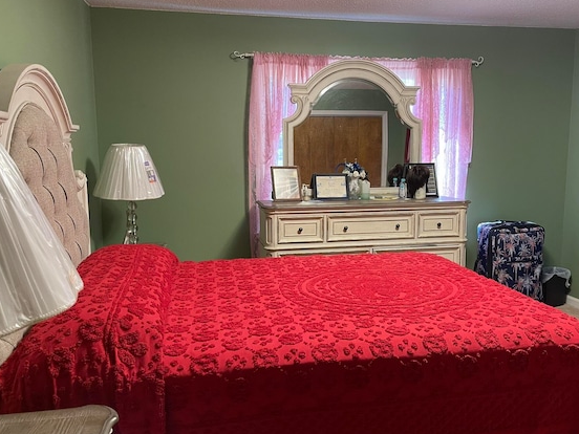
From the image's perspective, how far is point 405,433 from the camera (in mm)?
1501

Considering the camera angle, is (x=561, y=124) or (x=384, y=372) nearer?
(x=384, y=372)

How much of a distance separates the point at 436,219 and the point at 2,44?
2823mm

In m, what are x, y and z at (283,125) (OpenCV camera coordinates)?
(-0.04, -0.70, 3.77)

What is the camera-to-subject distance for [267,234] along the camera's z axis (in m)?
3.39

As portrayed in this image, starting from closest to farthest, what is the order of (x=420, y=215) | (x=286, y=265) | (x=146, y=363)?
(x=146, y=363) → (x=286, y=265) → (x=420, y=215)

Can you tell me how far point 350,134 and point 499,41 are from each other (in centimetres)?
151

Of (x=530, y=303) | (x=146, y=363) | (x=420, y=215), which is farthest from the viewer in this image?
(x=420, y=215)

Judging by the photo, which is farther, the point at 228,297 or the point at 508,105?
the point at 508,105

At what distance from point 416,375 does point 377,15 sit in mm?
2979

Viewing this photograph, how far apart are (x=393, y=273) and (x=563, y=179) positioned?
274 cm

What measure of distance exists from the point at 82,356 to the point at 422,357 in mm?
983

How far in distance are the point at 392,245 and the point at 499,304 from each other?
1.67 meters

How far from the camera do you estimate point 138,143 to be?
3712 millimetres

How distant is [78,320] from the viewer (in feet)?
4.76

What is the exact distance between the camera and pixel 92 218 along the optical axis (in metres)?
3.41

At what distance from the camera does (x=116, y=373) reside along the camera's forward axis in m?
1.36

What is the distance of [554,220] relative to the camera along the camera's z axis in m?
4.31

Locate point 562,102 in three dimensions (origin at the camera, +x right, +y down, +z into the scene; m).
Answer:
(2.34, -0.98, 4.17)

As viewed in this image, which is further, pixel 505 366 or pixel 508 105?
pixel 508 105

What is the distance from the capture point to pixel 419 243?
3.59m

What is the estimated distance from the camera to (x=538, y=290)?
3961 millimetres

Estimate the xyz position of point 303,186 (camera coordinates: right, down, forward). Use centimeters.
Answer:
(11, -24, 379)
